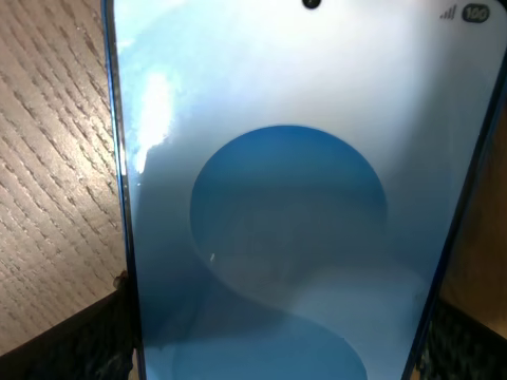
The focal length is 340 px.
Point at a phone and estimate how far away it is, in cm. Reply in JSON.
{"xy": [305, 109], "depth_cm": 7.1}
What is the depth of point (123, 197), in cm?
8.4
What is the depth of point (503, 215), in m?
0.084
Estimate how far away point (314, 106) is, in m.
0.071
